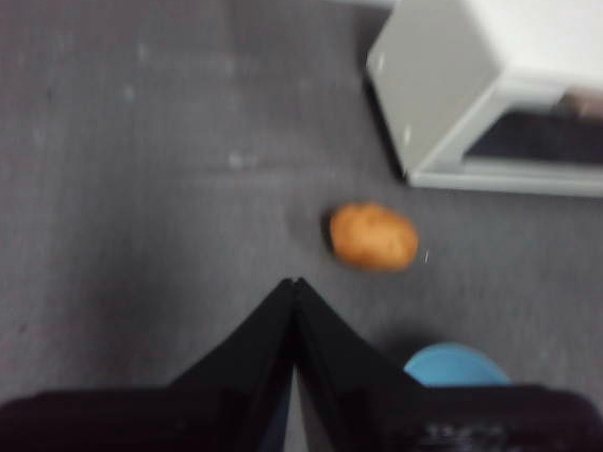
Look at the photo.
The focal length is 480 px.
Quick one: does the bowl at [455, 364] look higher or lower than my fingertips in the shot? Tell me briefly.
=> In the shot, the bowl at [455, 364] appears lower than the fingertips.
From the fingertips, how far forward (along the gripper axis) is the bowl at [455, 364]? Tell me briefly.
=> 23.3 cm more.
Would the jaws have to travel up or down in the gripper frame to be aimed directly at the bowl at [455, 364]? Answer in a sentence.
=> Go down.
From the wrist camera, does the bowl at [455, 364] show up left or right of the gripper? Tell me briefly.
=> Easy: right.
